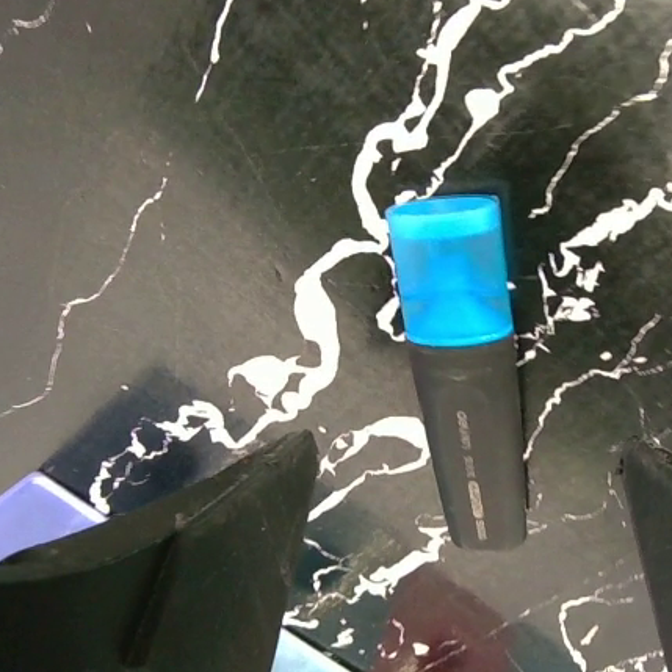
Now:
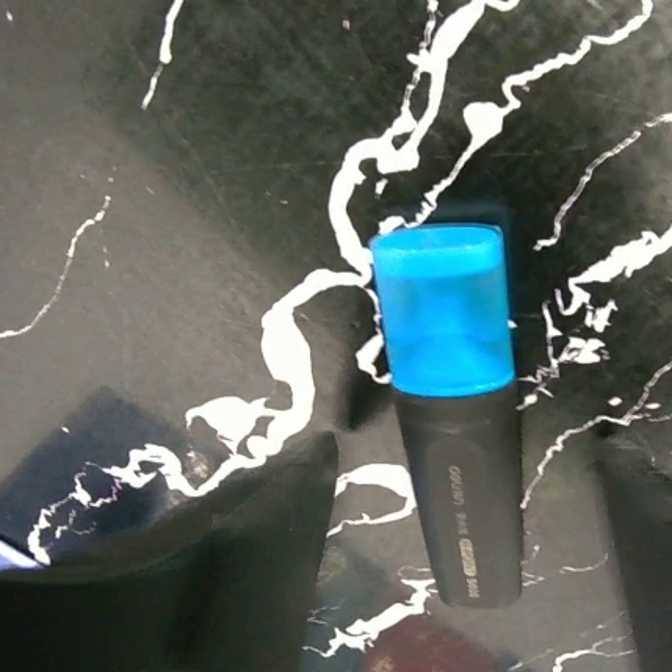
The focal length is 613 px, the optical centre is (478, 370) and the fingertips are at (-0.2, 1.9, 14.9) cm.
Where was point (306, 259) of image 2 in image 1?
[332, 229]
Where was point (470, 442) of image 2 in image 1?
[474, 389]
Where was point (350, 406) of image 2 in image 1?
[370, 363]
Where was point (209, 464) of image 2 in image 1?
[247, 418]
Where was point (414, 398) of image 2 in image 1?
[424, 348]
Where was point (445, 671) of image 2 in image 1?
[460, 617]
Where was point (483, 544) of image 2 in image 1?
[489, 488]
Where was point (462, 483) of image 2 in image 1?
[469, 428]
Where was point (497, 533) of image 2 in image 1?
[502, 478]
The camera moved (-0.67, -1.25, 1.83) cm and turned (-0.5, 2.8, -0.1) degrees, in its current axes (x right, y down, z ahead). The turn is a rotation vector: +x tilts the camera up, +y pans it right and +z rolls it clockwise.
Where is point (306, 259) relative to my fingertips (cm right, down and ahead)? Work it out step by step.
Match in image 1: (332, 229)
Lens distortion: small
Without the rotation = (332, 229) rotated by (0.5, -2.8, 0.1) degrees = (300, 221)
Parallax in y = 221 - 259 = -38 px
Pixels from centre = 221 - 370 = -149 px
Depth = (focal length * move down - pixels from centre * move ahead) / parallax = (613 * (-1.25) - (-149) * 1.83) / (-38) = (-766.25 - (-272.67)) / (-38) = -493.58 / (-38) = 13.0 cm
Right of the camera = (x - centre x) * depth / focal length = (306 - 478) * 13.0 / 613 = -3.6 cm
Down from the camera = (y - centre y) * depth / focal length = (259 - 370) * 13.0 / 613 = -2.4 cm
From the fingertips = (right, down, depth) - fingertips = (-3.6, -2.4, 13.0) - (-0.2, 1.9, 14.9) = (-3.4, -4.3, -1.9) cm
Between the fingers? no
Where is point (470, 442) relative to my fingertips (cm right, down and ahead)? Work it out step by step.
Match in image 1: (474, 389)
Lens distortion: small
Without the rotation = (474, 389) rotated by (0.5, -2.8, 0.1) degrees = (444, 384)
Parallax in y = 384 - 442 = -58 px
Pixels from centre = 384 - 370 = 14 px
Depth = (focal length * move down - pixels from centre * move ahead) / parallax = (613 * (-1.25) - 14 * 1.83) / (-58) = (-766.25 - 25.62) / (-58) = -791.87 / (-58) = 13.7 cm
Right of the camera = (x - centre x) * depth / focal length = (470 - 478) * 13.7 / 613 = -0.2 cm
Down from the camera = (y - centre y) * depth / focal length = (442 - 370) * 13.7 / 613 = 1.6 cm
From the fingertips = (right, down, depth) - fingertips = (-0.2, 1.6, 13.7) - (-0.2, 1.9, 14.9) = (0.0, -0.3, -1.2) cm
Between the fingers? maybe
